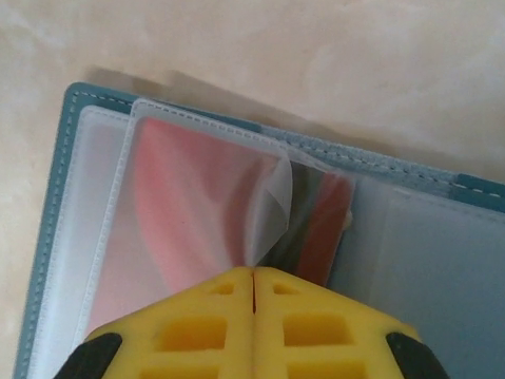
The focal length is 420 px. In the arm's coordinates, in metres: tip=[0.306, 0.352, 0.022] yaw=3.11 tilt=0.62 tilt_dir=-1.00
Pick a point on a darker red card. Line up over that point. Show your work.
Darker red card: pixel (328, 219)
Going straight down, the gripper lands at: (266, 278)
Offset right in the picture ≈ 0.018 m
Offset up in the picture ≈ 0.016 m
Picture right, in the arm's axes = (cos(yaw), sin(yaw)) = (cos(3.11), sin(3.11)) = (-1.000, 0.032)
Picture up, in the arm's axes = (-sin(yaw), cos(yaw)) = (-0.032, -1.000)
Move = offset right × picture right + offset up × picture up = 0.018 × (-1.000, 0.032) + 0.016 × (-0.032, -1.000) = (-0.019, -0.015) m
Target = tip + move = (0.306, 0.352) + (-0.019, -0.015) = (0.287, 0.337) m
Distance to move = √((-0.019)² + (-0.015)²) = 0.024 m
Lined up to begin with (within 0.02 m)? 0.024 ≥ 0.02, so no
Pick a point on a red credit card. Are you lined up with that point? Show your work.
Red credit card: pixel (186, 213)
Going straight down, the gripper lands at: (266, 278)
Offset right in the picture ≈ -0.016 m
Offset up in the picture ≈ 0.017 m
Picture right, in the arm's axes = (cos(yaw), sin(yaw)) = (cos(3.11), sin(3.11)) = (-1.000, 0.032)
Picture up, in the arm's axes = (-sin(yaw), cos(yaw)) = (-0.032, -1.000)
Move = offset right × picture right + offset up × picture up = -0.016 × (-1.000, 0.032) + 0.017 × (-0.032, -1.000) = (0.015, -0.018) m
Target = tip + move = (0.306, 0.352) + (0.015, -0.018) = (0.321, 0.334) m
Distance to move = √(0.015² + (-0.018)²) = 0.023 m
Lined up (within 0.02 m)? 0.023 ≥ 0.02, so no
